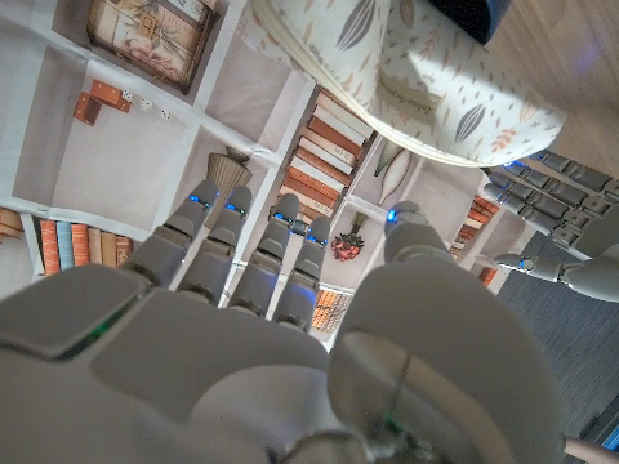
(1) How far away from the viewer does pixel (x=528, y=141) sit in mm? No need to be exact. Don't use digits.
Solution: One hundred eighty millimetres
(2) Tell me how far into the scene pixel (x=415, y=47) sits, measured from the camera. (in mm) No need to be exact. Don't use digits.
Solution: One hundred sixty-two millimetres
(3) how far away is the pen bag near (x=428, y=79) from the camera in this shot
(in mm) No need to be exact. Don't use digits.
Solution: One hundred sixty-eight millimetres
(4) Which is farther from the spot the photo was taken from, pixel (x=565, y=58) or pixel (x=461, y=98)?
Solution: Pixel (x=565, y=58)
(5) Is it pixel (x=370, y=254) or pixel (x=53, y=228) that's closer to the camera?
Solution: Pixel (x=53, y=228)
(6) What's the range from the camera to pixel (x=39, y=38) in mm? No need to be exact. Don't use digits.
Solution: Three hundred twenty-five millimetres
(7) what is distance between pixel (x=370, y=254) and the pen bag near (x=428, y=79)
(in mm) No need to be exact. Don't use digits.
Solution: Five hundred seventy-two millimetres
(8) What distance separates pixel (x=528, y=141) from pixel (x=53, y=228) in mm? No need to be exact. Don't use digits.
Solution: Five hundred forty-seven millimetres
